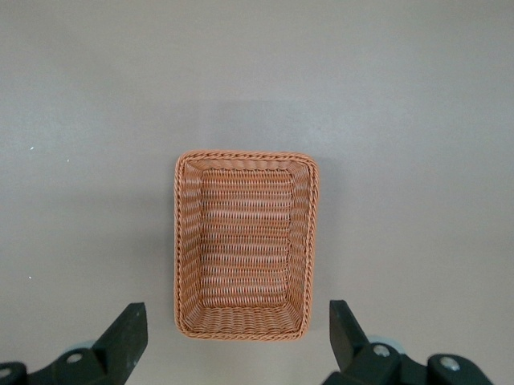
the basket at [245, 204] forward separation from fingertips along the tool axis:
42.3 centimetres
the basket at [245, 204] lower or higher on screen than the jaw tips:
higher
